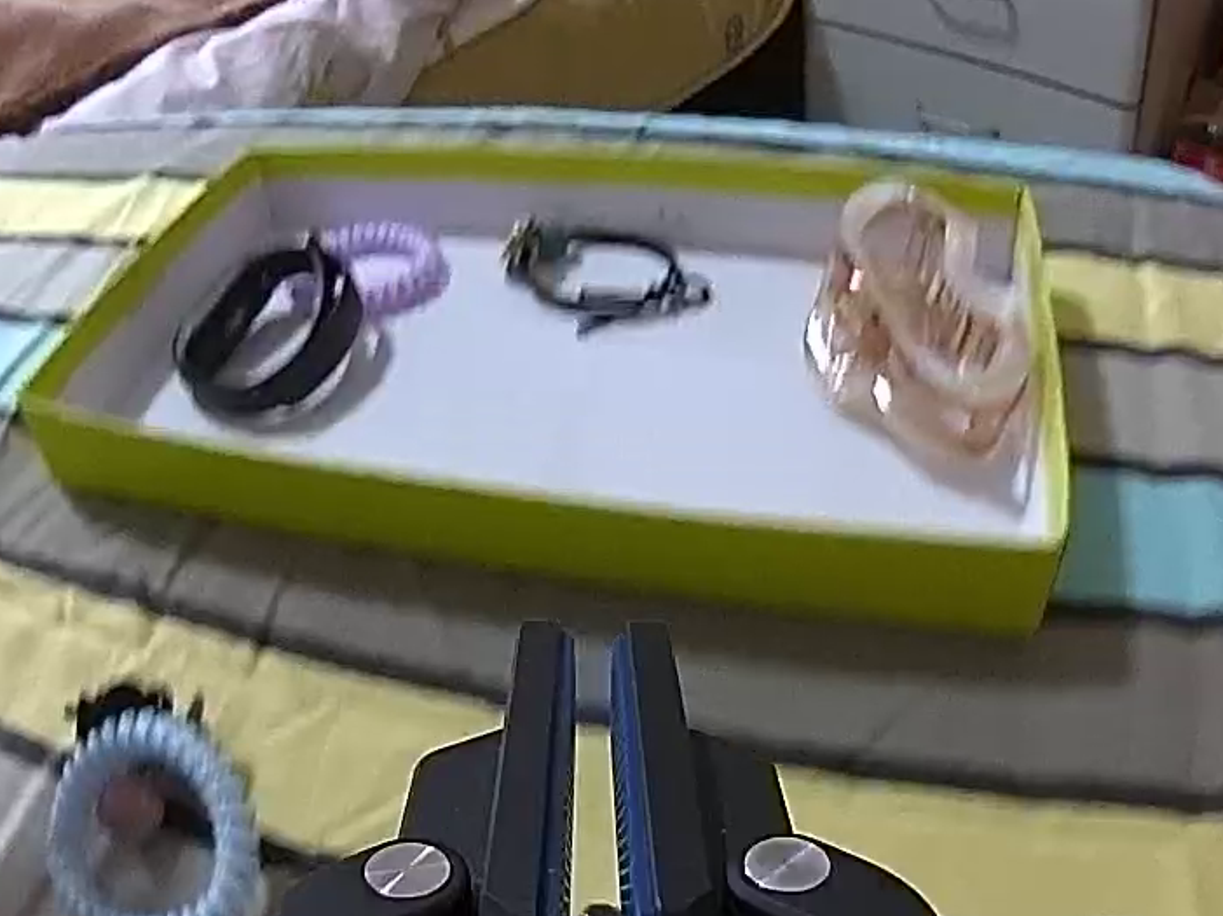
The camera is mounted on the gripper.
1. To hide the black wristband at 215,337, which half of the photo should you cover, the right or left?
a. right
b. left
b.
2. Which side of the frame, right or left, holds the black wristband at 215,337?
a. right
b. left
b.
